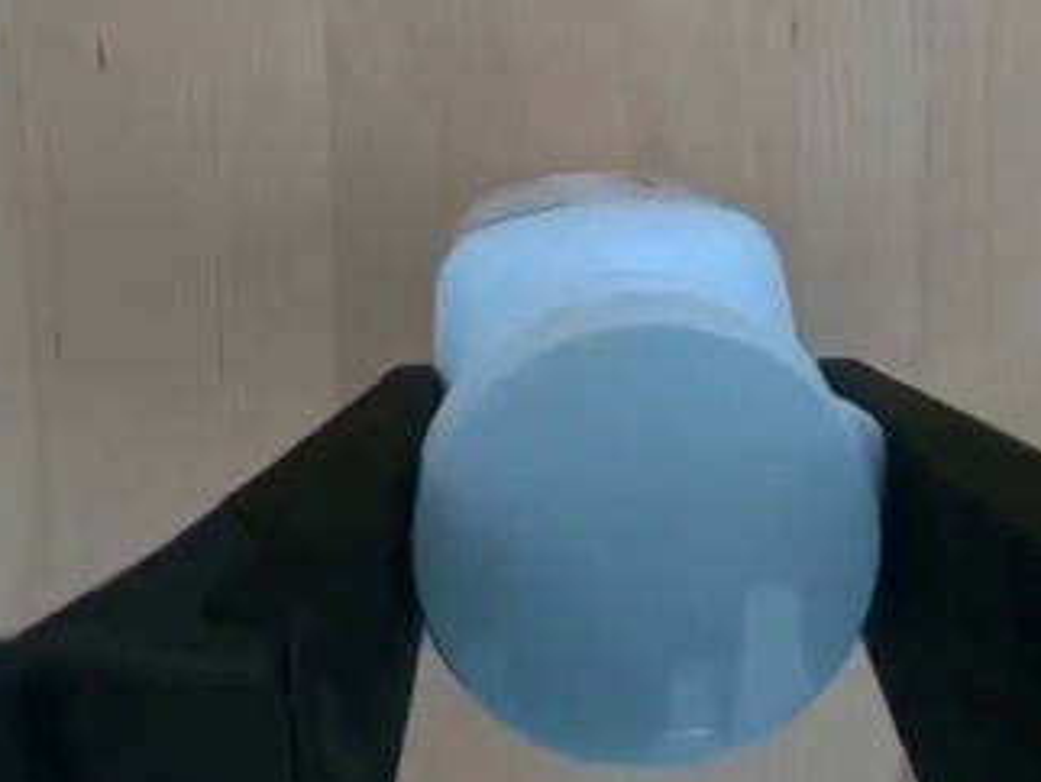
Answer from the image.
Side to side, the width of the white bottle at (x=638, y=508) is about four centimetres.
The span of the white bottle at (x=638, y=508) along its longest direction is five centimetres.
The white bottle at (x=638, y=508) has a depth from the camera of eight centimetres.
